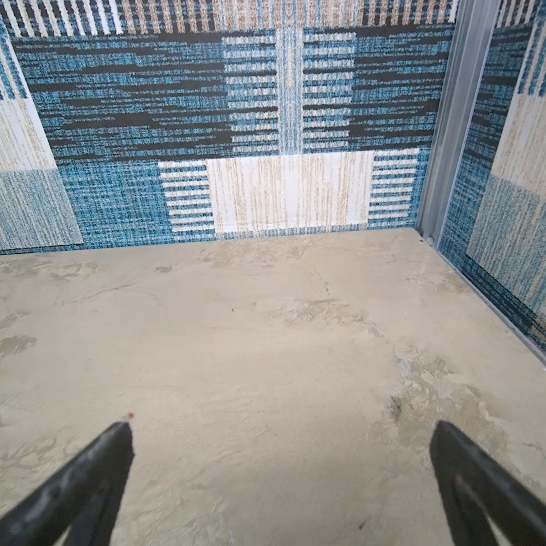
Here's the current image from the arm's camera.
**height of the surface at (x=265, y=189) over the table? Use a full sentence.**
The surface at (x=265, y=189) is 5.6cm above the table.

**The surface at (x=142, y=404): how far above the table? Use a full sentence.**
Measured up from the table, the surface at (x=142, y=404) is at 0.0cm.

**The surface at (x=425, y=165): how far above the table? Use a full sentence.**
The surface at (x=425, y=165) is 7.9cm above the table.

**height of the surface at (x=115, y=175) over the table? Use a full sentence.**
The surface at (x=115, y=175) is 8.7cm above the table.

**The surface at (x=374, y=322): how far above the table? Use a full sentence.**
The surface at (x=374, y=322) is 0.0cm above the table.

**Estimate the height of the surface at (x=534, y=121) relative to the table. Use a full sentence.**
Relative to the table, the height of the surface at (x=534, y=121) is 15.7cm.

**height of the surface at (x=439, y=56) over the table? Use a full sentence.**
Measured up from the table, the surface at (x=439, y=56) is at 21.4cm.

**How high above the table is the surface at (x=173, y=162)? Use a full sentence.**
Measured up from the table, the surface at (x=173, y=162) is at 10.1cm.

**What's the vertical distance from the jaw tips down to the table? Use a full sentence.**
The tool tip's height over the table is 12.1cm.

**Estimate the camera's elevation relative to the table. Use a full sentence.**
The camera is 21.4cm above the table.

